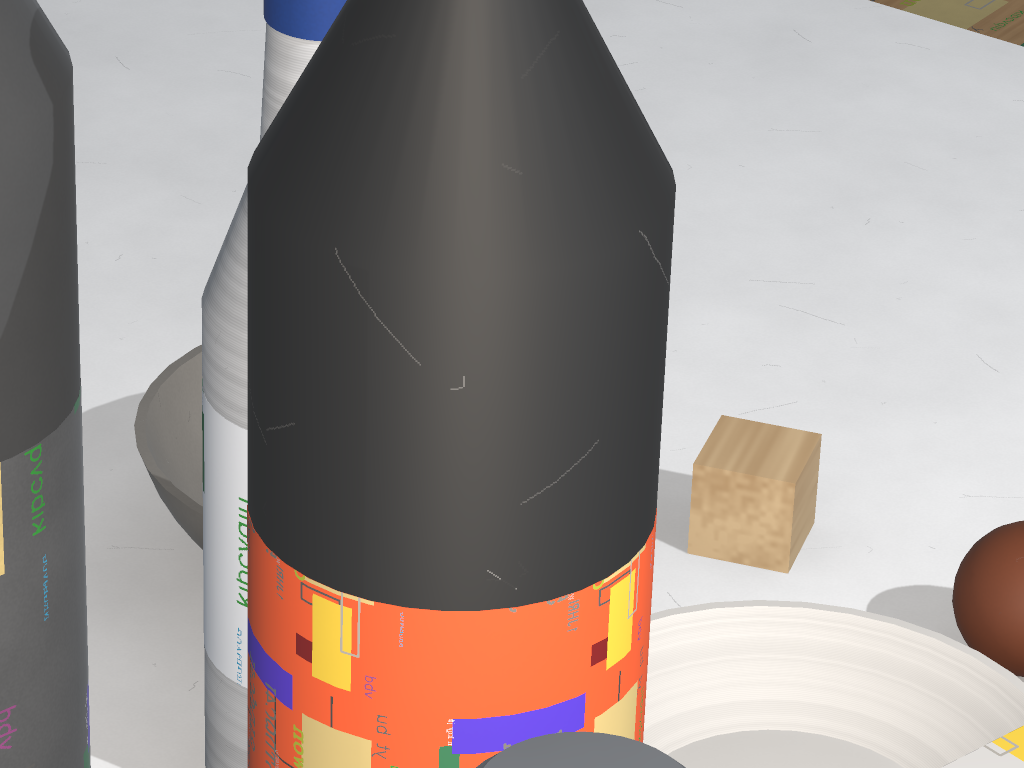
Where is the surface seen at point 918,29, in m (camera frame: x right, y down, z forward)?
(0.152, -0.132, 1.434)

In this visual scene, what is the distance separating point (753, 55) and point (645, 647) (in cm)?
60.6

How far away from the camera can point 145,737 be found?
1016 mm

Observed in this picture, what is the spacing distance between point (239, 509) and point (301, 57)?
0.119 metres

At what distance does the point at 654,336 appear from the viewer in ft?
2.582

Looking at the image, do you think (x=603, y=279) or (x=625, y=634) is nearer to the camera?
(x=603, y=279)

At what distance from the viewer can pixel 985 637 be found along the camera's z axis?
3.402 ft

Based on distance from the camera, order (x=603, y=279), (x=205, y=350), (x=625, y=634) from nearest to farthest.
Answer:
(x=603, y=279) → (x=625, y=634) → (x=205, y=350)

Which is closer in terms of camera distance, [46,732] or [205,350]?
[46,732]

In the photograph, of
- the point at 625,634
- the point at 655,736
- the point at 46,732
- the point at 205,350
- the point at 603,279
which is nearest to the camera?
the point at 603,279

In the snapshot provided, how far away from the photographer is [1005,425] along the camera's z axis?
117.6cm

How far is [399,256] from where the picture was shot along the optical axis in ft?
2.465

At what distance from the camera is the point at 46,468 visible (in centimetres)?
84.8

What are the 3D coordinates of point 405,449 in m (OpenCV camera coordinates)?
(-0.021, 0.013, 0.771)

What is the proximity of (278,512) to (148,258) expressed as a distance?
1.526 ft

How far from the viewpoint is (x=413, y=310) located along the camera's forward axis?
0.755 meters

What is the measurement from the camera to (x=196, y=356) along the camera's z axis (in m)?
1.105

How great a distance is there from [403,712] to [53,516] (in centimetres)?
10.4

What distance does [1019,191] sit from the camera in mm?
1318

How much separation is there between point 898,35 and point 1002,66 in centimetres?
4.4

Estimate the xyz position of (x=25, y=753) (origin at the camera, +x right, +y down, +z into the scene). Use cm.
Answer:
(-11.1, 8.4, 87.5)

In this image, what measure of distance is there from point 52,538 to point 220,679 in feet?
0.413
